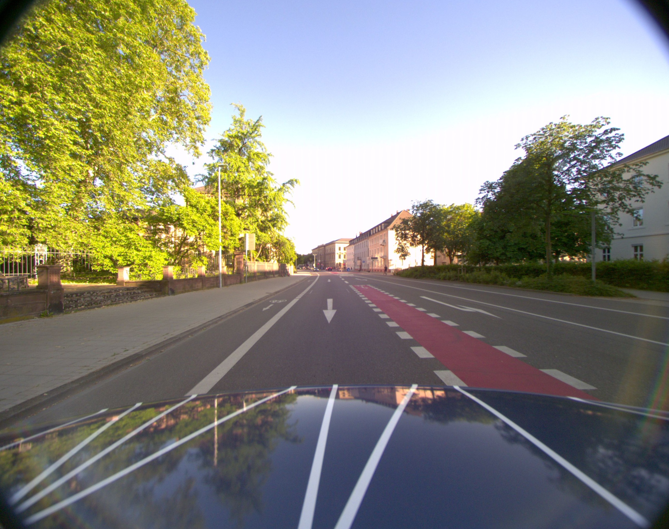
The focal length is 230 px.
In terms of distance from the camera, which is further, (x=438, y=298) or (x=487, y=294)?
(x=487, y=294)

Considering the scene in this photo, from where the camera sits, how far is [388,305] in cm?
965

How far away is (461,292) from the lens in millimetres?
14143

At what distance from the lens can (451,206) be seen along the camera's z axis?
42.7 m

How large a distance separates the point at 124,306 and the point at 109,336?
458cm

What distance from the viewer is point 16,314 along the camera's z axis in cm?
611

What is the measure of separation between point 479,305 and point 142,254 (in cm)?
1814

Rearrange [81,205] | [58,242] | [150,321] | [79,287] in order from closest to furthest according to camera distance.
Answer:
[150,321] < [79,287] < [58,242] < [81,205]

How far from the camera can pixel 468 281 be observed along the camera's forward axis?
2122cm

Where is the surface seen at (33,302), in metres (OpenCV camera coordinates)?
(-8.31, 0.95, 6.45)

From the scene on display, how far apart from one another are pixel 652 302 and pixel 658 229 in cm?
2472

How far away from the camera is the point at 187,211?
15335 millimetres

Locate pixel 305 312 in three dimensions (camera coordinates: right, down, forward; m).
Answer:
(-1.12, 1.66, 8.68)

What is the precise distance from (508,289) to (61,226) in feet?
115

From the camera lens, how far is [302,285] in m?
21.6

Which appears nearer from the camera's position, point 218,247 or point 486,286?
point 218,247

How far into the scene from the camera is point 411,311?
27.7ft

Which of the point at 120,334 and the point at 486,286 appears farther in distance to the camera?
the point at 486,286

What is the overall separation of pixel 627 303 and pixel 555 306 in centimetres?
441

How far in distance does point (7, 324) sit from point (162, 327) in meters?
3.62

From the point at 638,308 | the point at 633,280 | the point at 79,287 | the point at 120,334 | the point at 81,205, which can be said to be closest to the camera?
the point at 120,334

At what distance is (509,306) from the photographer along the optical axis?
30.5ft

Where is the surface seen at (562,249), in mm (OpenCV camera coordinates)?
(22412, -1773, 23251)
